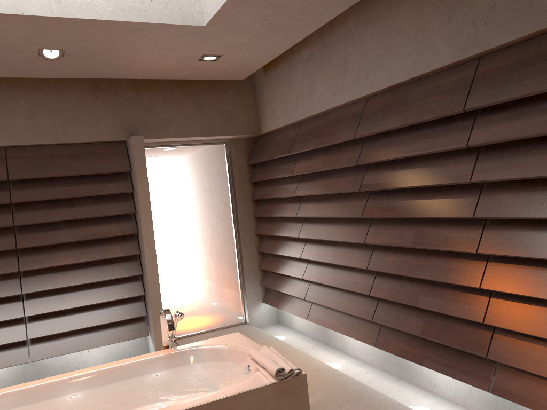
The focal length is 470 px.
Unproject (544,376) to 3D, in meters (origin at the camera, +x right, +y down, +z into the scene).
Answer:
(1.28, 0.81, 2.24)

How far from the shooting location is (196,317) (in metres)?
4.90

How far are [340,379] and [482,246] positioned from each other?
1.50m

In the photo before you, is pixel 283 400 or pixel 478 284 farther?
pixel 478 284

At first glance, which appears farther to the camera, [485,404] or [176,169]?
[176,169]

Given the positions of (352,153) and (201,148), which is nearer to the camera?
(352,153)

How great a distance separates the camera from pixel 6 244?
12.7 feet

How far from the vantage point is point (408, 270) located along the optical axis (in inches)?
119

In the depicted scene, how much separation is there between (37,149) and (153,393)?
8.56 feet

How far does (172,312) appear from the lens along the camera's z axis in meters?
4.79

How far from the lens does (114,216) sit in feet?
14.1

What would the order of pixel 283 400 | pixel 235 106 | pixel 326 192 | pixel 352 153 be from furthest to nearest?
pixel 235 106
pixel 326 192
pixel 352 153
pixel 283 400

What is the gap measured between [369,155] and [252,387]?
1786mm

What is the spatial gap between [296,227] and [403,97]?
174cm

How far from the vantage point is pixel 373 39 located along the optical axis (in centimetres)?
320

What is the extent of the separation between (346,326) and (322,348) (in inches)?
24.4

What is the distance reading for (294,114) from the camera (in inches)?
168

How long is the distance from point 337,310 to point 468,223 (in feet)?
5.34

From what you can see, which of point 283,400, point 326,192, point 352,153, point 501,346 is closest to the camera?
point 283,400

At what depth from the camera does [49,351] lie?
4.00 m

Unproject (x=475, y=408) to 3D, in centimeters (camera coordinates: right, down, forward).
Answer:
(122, 123, 287)

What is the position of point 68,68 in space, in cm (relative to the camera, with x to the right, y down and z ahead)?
(-158, -105, 364)

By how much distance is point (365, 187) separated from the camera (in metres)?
3.33
